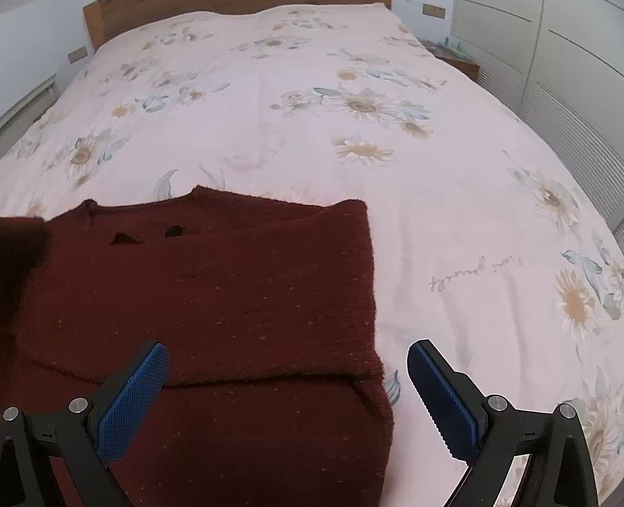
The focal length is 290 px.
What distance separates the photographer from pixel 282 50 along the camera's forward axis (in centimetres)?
74.2

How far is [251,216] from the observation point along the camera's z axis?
286 millimetres

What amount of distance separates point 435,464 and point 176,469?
0.647 ft

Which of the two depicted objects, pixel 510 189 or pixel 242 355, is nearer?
pixel 242 355

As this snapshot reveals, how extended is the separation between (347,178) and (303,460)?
11.71 inches

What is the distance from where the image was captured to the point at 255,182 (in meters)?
0.336

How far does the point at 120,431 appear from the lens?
59 millimetres

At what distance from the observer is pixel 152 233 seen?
27.9 centimetres

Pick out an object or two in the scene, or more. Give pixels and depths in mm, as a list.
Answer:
- pale pink floral bedspread (342, 136): 396 mm

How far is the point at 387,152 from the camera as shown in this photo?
1.228 ft

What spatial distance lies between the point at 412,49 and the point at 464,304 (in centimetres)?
101.7

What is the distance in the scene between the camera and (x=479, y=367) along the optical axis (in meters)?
0.206

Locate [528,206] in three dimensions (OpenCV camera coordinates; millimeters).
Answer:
(314, -68, 323)

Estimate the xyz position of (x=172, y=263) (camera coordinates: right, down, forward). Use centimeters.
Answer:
(-13.4, 0.9, 25.3)

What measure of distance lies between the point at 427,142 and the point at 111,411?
468mm

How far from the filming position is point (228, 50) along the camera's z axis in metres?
0.779

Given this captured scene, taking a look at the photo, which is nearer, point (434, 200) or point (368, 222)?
point (368, 222)

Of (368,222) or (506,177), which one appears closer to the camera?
(368,222)
